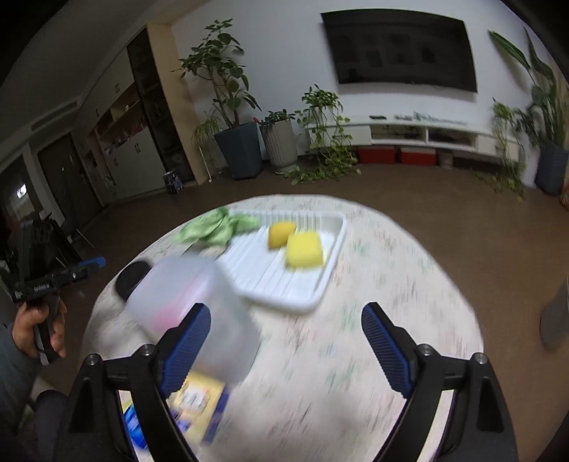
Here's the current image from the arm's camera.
Measured across, the yellow sponge at <305, 252> comes to 0.056 m.
The distance from the camera to the white tray is 0.354 m.
